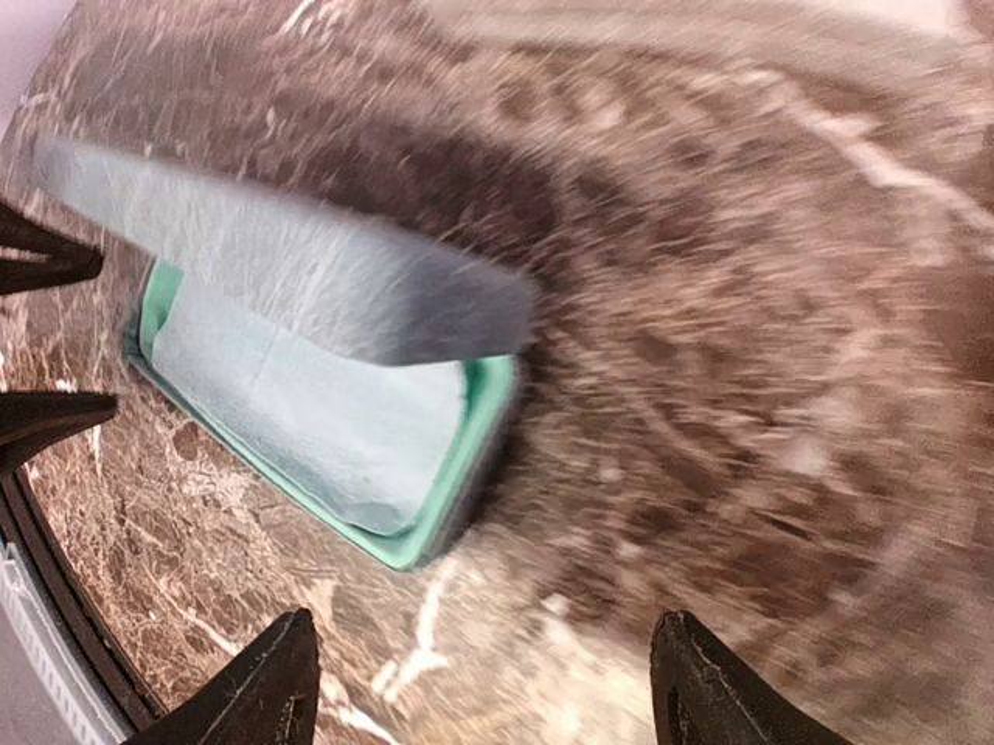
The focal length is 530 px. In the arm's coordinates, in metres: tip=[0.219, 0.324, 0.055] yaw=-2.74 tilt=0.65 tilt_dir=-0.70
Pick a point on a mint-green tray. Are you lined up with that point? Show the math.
Mint-green tray: at (491, 379)
Going straight down, the gripper lands at: (540, 583)
Gap right in the picture ≈ -0.008 m
Gap up in the picture ≈ 0.055 m
Picture right, in the arm's axes = (cos(yaw), sin(yaw)) = (cos(-2.74), sin(-2.74)) = (-0.920, -0.391)
Picture up, in the arm's axes = (-sin(yaw), cos(yaw)) = (0.391, -0.920)
Move = gap right · picture right + gap up · picture up = -0.008 · (-0.920, -0.391) + 0.055 · (0.391, -0.920) = (0.029, -0.047) m
New position = tip + move = (0.219, 0.324) + (0.029, -0.047) = (0.248, 0.277) m
Distance to move = √(0.029² + (-0.047)²) = 0.055 m
Lined up (within 0.02 m)? 0.055 ≥ 0.02, so no
